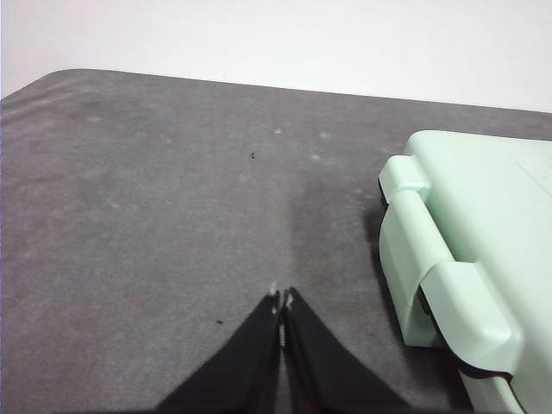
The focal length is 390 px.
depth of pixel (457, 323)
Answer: 18cm
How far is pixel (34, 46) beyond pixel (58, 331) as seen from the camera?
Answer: 40cm
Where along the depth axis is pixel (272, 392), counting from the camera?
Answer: 10cm
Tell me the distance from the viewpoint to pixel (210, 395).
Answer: 7cm
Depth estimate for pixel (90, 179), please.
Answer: 38cm
